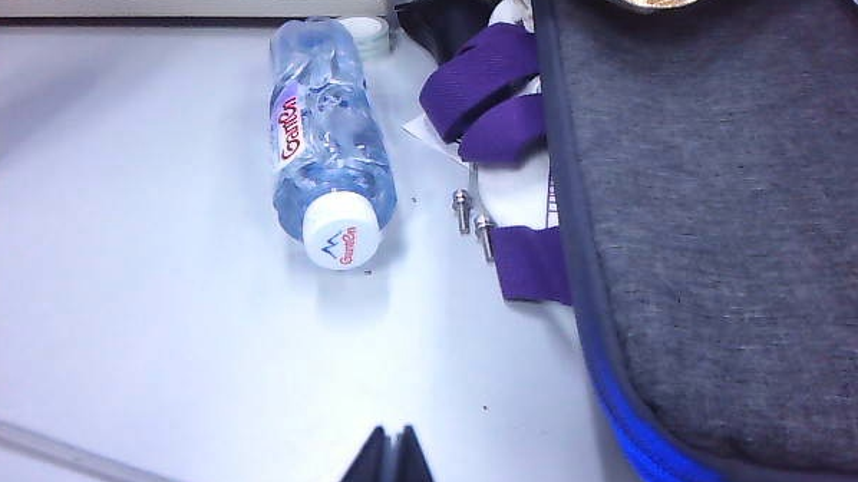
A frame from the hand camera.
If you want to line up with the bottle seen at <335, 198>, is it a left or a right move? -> left
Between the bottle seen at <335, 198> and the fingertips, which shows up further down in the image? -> the fingertips
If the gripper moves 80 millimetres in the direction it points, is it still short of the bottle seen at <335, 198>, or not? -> yes
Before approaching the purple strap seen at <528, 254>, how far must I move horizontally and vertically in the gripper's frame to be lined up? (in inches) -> 1.5 right; 3.7 down
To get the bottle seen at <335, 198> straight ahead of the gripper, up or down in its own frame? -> down
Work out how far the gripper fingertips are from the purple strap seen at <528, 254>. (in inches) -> 7.4
